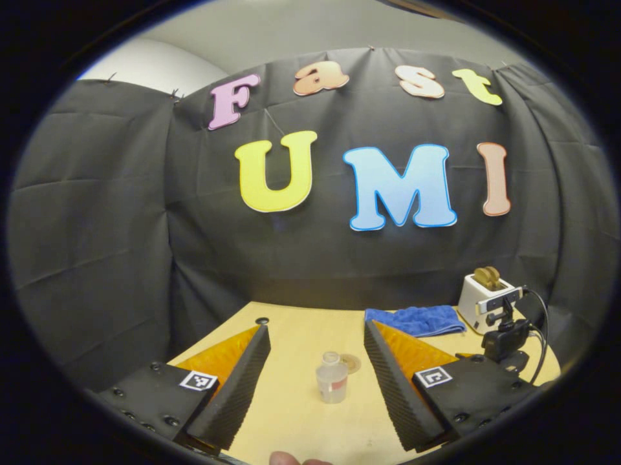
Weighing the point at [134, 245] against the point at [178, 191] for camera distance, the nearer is the point at [134, 245].
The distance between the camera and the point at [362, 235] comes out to 70.2 cm.
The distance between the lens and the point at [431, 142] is 59.6 cm.
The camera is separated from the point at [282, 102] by 72.9 cm.
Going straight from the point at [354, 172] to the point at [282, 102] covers 49.4 cm.
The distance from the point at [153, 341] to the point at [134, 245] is 56.8 cm.
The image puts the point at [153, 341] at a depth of 68.7 cm.
